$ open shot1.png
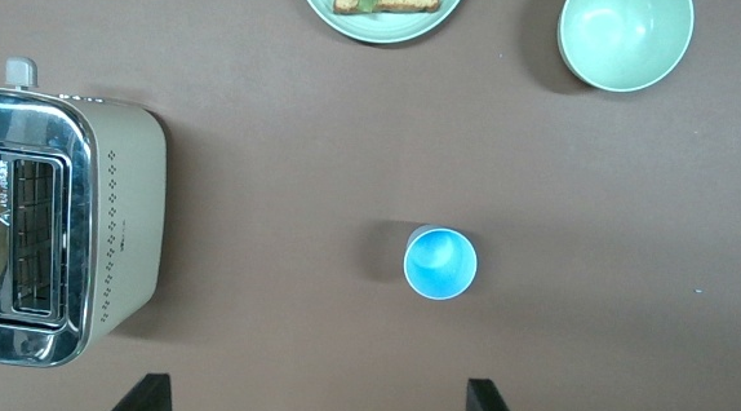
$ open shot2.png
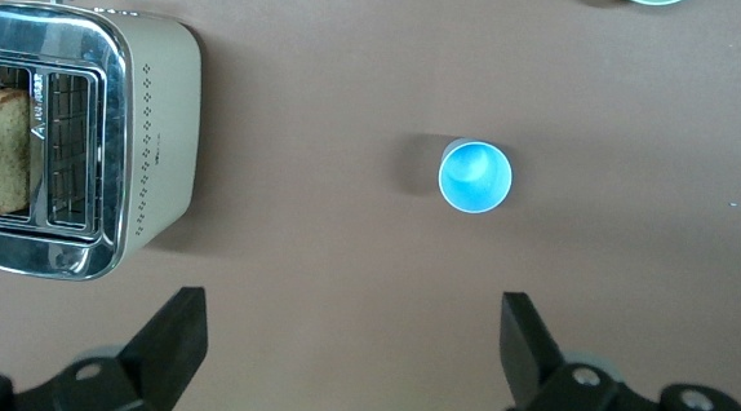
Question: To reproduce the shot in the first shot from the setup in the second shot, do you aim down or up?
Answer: up

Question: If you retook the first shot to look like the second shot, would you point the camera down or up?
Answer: down

